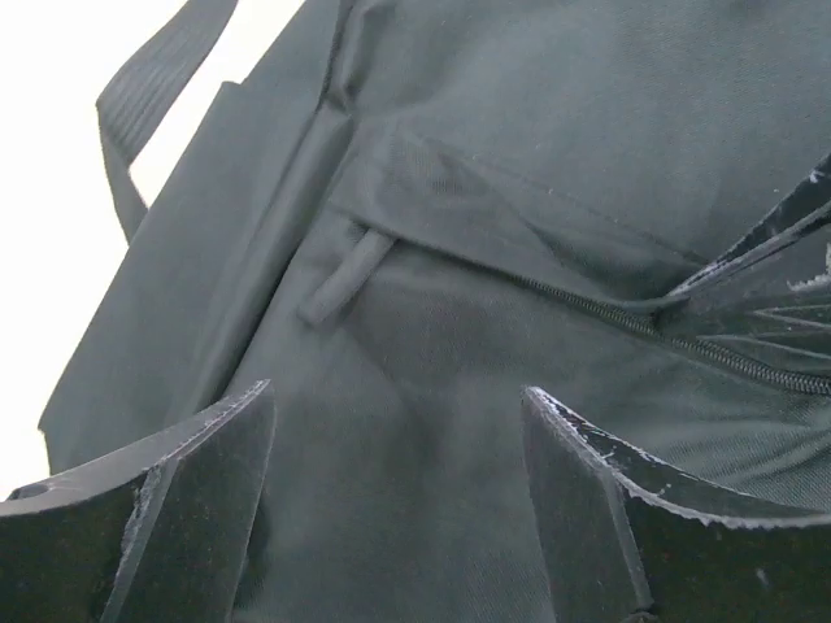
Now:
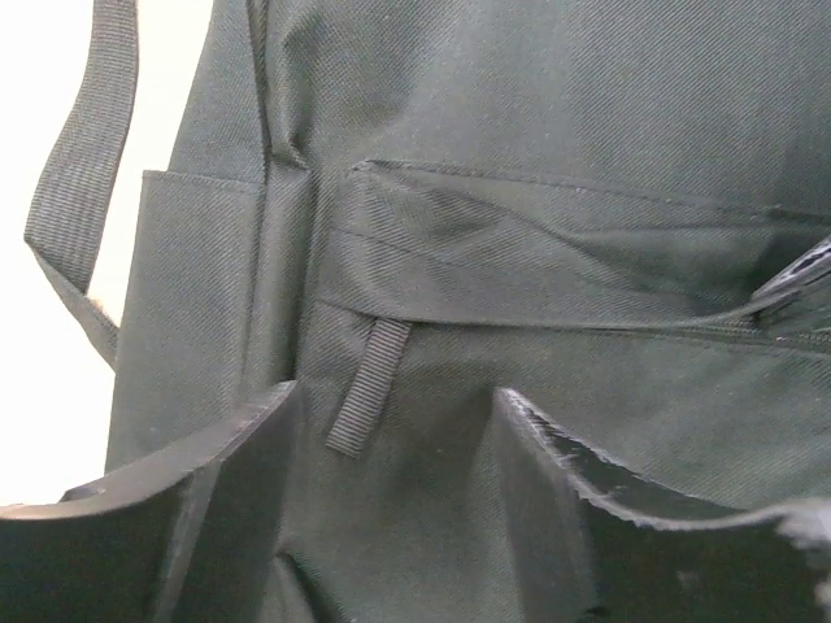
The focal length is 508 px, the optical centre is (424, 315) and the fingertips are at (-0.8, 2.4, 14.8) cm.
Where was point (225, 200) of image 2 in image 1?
[280, 115]
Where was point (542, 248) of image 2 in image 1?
[511, 224]
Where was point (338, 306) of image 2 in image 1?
[342, 212]
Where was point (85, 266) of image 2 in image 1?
[136, 144]
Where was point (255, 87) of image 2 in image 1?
[331, 41]
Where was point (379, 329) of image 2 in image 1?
[368, 237]
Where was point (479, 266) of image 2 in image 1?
[459, 217]
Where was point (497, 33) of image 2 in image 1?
[526, 59]
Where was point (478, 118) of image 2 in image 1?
[490, 120]
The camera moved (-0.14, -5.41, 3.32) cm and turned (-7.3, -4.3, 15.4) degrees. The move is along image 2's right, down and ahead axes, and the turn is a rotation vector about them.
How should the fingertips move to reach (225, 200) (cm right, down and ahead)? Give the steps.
Match in image 1: (280, 115)
Lens distortion: small
Corrected for the turn = (280, 115) rotated by (7.3, 4.3, -15.4) degrees = (255, 85)
Parallax in y = 85 - 200 = -115 px
Pixels from centre = 85 - 315 = -230 px
Depth = (focal length * move down - pixels from centre * move ahead) / parallax = (508 * (-5.41) - (-230) * 3.32) / (-115) = (-2748.28 - (-763.6)) / (-115) = -1984.68 / (-115) = 17.3 cm
Right of the camera = (x - centre x) * depth / focal length = (225 - 424) * 17.3 / 508 = -6.8 cm
Down from the camera = (y - centre y) * depth / focal length = (200 - 315) * 17.3 / 508 = -3.9 cm
Offset = (right, down, depth) - fingertips = (-6.8, -3.9, 17.3) - (-0.8, 2.4, 14.8) = (-6.0, -6.3, 2.5) cm
Between the fingers? no
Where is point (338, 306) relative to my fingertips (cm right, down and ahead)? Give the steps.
Match in image 1: (342, 212)
Lens distortion: small
Corrected for the turn = (342, 212) rotated by (7.3, 4.3, -15.4) degrees = (345, 166)
Parallax in y = 166 - 306 = -140 px
Pixels from centre = 166 - 315 = -149 px
Depth = (focal length * move down - pixels from centre * move ahead) / parallax = (508 * (-5.41) - (-149) * 3.32) / (-140) = (-2748.28 - (-494.68)) / (-140) = -2253.6 / (-140) = 16.1 cm
Right of the camera = (x - centre x) * depth / focal length = (338 - 424) * 16.1 / 508 = -2.7 cm
Down from the camera = (y - centre y) * depth / focal length = (306 - 315) * 16.1 / 508 = -0.3 cm
Offset = (right, down, depth) - fingertips = (-2.7, -0.3, 16.1) - (-0.8, 2.4, 14.8) = (-1.9, -2.7, 1.3) cm
Between the fingers? no
